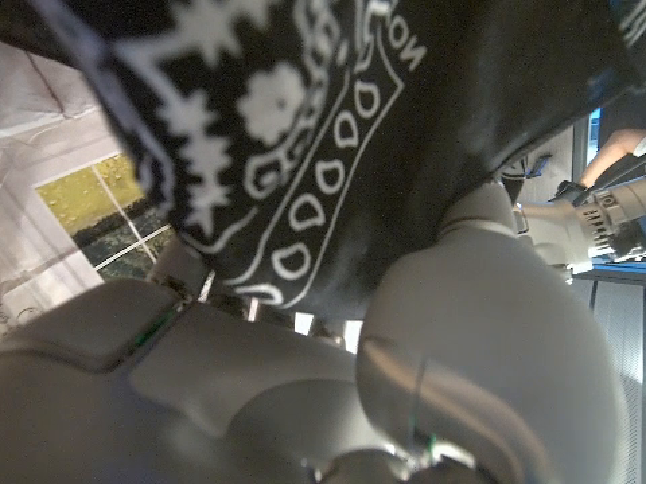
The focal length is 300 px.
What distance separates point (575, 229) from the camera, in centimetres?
approx. 27.6 cm
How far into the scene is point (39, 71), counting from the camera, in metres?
approx. 0.399 m
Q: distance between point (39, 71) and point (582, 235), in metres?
approx. 0.660 m
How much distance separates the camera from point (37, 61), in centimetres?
approx. 39.7 cm
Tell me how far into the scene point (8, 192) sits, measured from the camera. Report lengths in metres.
approx. 0.382 m
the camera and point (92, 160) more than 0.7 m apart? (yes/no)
no
